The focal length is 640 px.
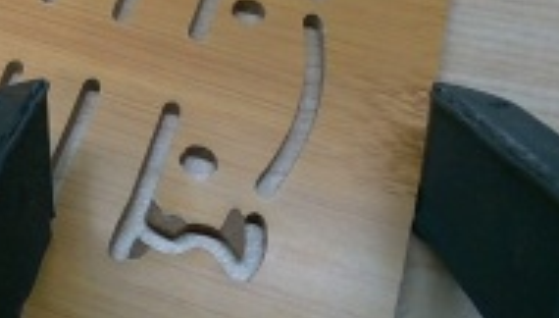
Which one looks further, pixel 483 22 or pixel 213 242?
pixel 483 22

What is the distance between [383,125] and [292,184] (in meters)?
0.020

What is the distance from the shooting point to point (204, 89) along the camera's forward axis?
115 mm

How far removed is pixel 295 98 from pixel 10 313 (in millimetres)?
62

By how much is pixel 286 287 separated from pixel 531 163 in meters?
0.045

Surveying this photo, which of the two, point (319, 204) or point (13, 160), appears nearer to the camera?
point (13, 160)

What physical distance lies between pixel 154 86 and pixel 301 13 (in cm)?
3.2

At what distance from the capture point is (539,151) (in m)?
0.076

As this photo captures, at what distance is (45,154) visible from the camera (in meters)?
0.085

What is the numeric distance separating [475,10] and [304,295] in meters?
0.065

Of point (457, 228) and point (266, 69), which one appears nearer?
point (457, 228)

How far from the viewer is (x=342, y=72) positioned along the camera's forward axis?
11.9cm

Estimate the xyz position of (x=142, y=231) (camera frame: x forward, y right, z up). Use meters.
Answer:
(0.105, -0.023, -0.012)

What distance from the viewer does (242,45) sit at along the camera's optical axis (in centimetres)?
11.9

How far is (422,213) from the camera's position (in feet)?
0.359

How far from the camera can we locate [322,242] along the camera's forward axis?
10.8 centimetres

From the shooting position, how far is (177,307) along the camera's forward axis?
102mm

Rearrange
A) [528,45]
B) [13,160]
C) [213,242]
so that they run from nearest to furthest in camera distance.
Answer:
[13,160] → [213,242] → [528,45]

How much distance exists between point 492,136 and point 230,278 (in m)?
0.046

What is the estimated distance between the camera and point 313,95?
11.9 cm

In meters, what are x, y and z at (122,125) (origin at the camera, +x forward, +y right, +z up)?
(0.111, -0.028, 0.006)

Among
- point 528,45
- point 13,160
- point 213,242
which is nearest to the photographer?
point 13,160

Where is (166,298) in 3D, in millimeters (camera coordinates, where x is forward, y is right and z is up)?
(102, -18, -22)
